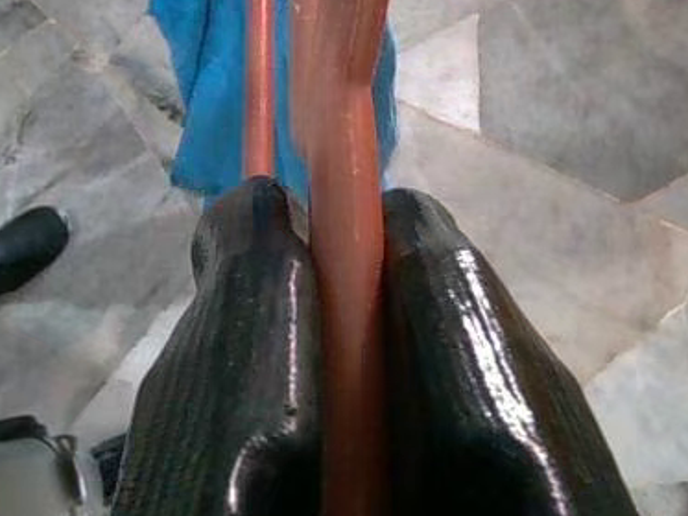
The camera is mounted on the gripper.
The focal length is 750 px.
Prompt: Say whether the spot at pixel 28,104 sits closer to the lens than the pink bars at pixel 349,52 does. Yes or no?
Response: No

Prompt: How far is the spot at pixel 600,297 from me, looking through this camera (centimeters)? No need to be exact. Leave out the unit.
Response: 85

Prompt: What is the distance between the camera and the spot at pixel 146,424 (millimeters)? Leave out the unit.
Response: 61

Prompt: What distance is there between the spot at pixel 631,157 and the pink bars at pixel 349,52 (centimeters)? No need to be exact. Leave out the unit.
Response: 88

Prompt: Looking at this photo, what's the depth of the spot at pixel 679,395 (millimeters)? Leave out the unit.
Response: 831

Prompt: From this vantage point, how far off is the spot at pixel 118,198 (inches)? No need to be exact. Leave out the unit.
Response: 33

